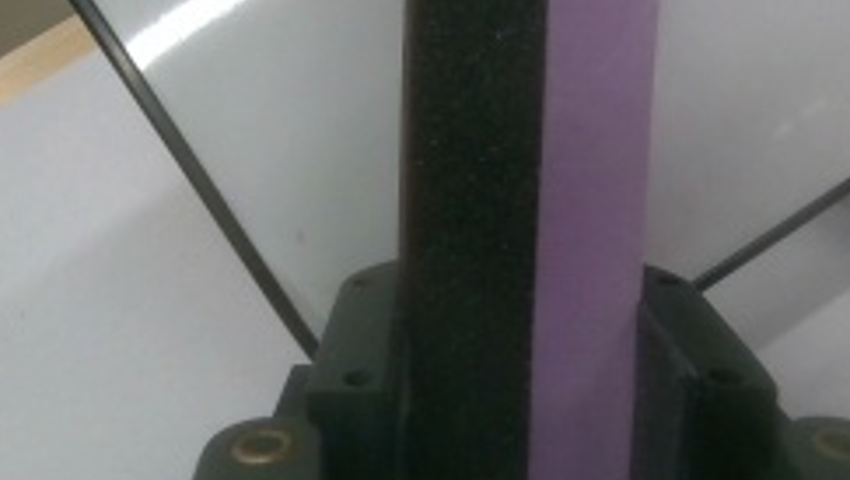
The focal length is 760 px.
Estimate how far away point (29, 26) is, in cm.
117.9
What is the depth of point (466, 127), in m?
0.085
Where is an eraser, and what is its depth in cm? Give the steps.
Position in the image: (533, 173)
Endpoints: (404, 194), (645, 200)
Span in pixels = sqrt((645 - 404)^2 + (200 - 194)^2) = 241 px
Real span: about 2.7 cm
Distance from the camera = focal length * real span / span in pixels = 760 * 2.7 / 241 = 8.5 cm
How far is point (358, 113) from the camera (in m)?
0.137
